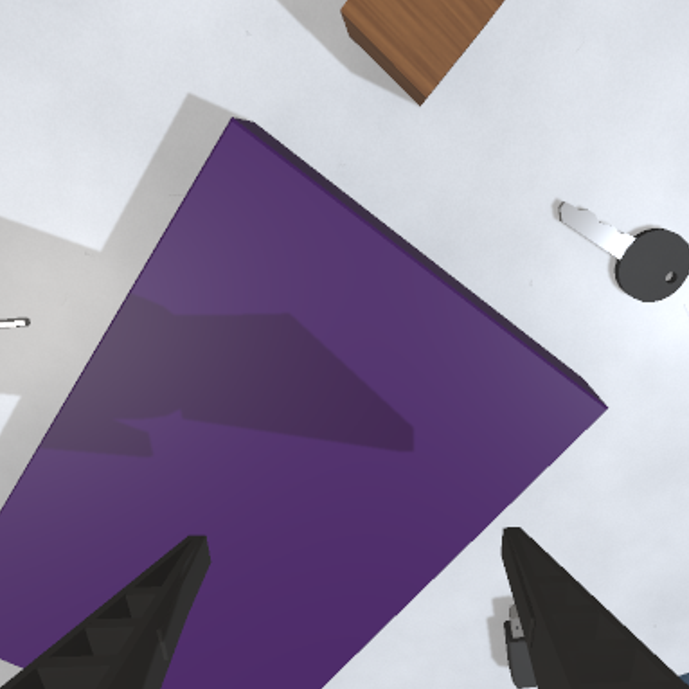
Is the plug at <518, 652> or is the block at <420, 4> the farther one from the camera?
The plug is more distant.

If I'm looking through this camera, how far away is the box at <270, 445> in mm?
It's about 167 mm away.

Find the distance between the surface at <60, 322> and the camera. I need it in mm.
Close to 185 mm.

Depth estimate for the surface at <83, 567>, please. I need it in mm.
It's 192 mm away.

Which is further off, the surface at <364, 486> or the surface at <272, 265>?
The surface at <364, 486>, I'd say.

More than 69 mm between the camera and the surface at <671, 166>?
Yep.

